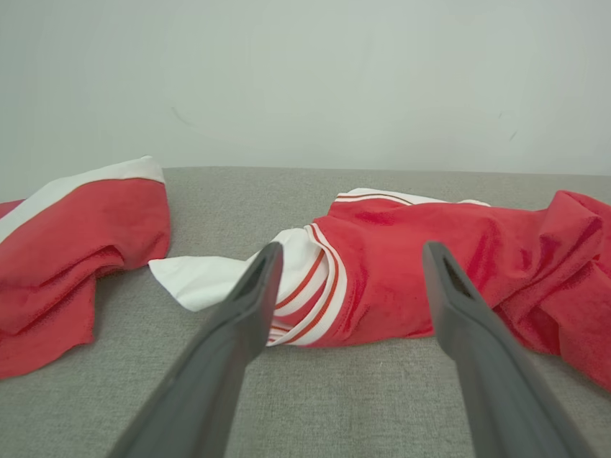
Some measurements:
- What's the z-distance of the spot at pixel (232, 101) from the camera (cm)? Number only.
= 56.3
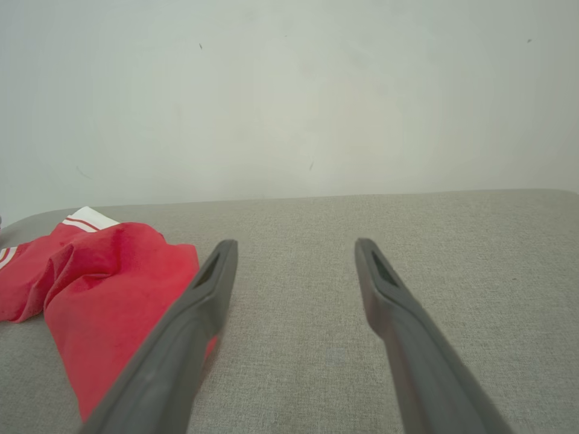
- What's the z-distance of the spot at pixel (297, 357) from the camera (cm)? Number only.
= 22.7
